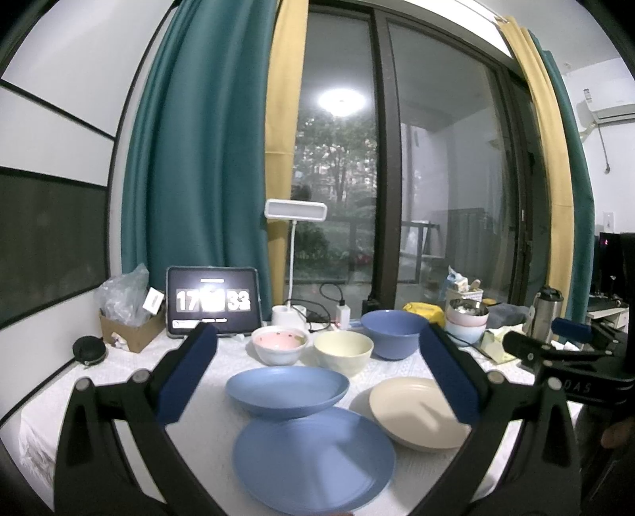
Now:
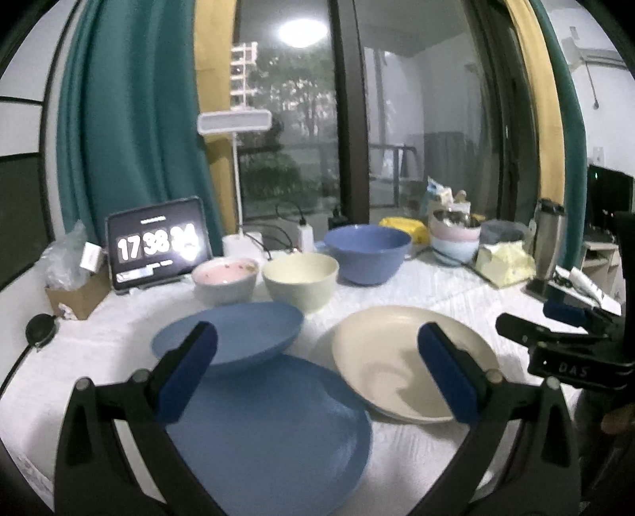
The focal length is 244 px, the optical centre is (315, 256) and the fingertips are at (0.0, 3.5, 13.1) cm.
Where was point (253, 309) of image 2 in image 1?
[302, 370]
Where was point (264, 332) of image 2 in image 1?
[314, 389]
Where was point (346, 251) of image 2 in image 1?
[378, 333]
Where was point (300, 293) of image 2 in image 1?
[342, 363]
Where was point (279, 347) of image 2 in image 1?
[331, 401]
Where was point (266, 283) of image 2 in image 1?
[316, 353]
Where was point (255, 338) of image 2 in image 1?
[307, 394]
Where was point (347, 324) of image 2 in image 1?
[378, 387]
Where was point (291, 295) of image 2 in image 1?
[335, 364]
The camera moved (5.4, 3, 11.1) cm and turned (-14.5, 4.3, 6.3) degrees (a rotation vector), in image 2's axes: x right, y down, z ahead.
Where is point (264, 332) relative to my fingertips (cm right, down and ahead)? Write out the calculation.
In image 1: (314, 389)
Lens distortion: too large to triangulate
Depth ≈ 30.2 cm
Right of the camera ≈ -6.7 cm
Down from the camera ≈ 9.9 cm
From the fingertips = (right, down, depth) - fingertips = (-6.7, 9.9, 30.2) - (0.0, 3.5, 13.1) = (-6.7, 6.4, 17.1) cm
Is that point where the fingertips would close? no
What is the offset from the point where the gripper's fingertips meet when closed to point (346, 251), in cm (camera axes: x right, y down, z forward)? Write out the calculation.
In image 1: (378, 333)
Lens distortion: too large to triangulate
Depth ≈ 38.7 cm
Right of the camera = (x - centre x) * depth / focal length = (346 - 315) * 38.7 / 244 = 4.9 cm
Down from the camera = (y - centre y) * depth / focal length = (251 - 256) * 38.7 / 244 = -0.8 cm
From the fingertips = (right, down, depth) - fingertips = (4.9, -0.8, 38.7) - (0.0, 3.5, 13.1) = (4.9, -4.3, 25.6) cm
Is that point where the fingertips would close? no
